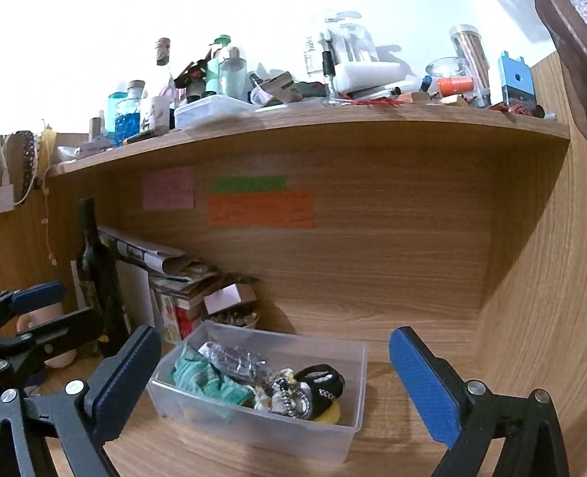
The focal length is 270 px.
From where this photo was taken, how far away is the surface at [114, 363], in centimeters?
It's 7.1 cm away.
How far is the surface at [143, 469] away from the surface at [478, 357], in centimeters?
It's about 53.5 cm.
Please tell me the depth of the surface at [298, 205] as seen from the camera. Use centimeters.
Around 46.9 cm.
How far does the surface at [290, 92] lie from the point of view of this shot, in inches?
Depth: 8.7 in.
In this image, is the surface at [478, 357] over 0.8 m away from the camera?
No.
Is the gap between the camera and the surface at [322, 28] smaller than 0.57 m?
Yes.
